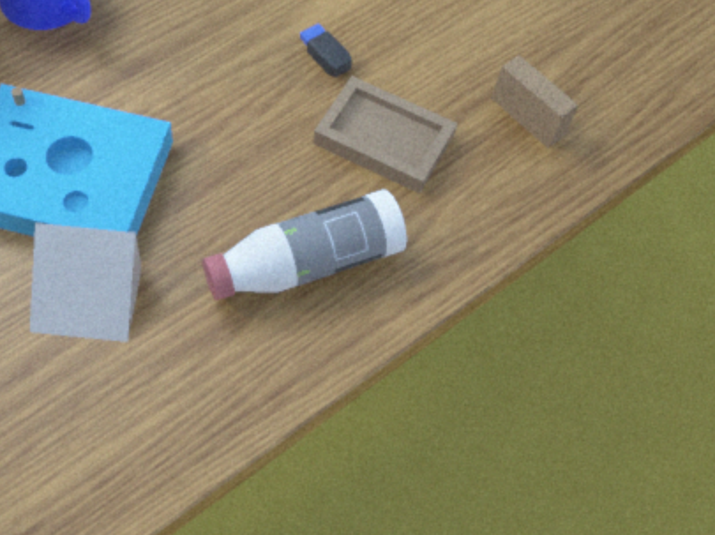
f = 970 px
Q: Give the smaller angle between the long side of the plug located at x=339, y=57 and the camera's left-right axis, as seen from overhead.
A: 52 degrees
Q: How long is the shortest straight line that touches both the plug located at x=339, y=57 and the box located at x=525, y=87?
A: 11 cm
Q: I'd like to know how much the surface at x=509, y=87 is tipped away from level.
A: 89 degrees
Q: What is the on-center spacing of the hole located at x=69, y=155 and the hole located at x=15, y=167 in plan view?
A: 4 cm
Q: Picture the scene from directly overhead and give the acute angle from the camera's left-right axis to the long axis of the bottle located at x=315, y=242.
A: 24 degrees
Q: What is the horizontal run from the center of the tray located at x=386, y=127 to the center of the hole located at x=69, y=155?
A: 24 cm
